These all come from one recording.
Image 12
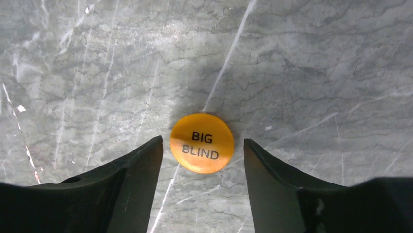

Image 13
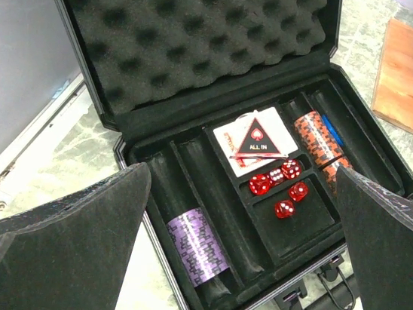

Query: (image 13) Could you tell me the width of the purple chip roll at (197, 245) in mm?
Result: Roughly 37mm
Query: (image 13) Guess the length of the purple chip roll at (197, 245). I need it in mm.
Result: Roughly 67mm
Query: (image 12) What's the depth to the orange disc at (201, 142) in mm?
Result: Roughly 154mm
